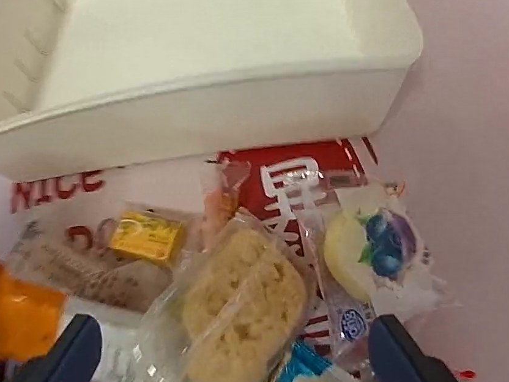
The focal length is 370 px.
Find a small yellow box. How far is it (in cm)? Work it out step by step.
Location: (142, 234)
Endpoints: (141, 258), (153, 213)
Apparent span = √((153 - 141)² + (258 - 213)²) = 47 px
True span ≈ 2.8 cm
Distance from the camera = focal length × true span / apparent span = 370 × 2.8 / 47 = 22.0 cm
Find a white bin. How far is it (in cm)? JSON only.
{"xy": [248, 16], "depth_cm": 29.3}
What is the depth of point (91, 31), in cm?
32.5
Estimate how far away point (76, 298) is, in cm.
18.2
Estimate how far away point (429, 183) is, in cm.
22.2
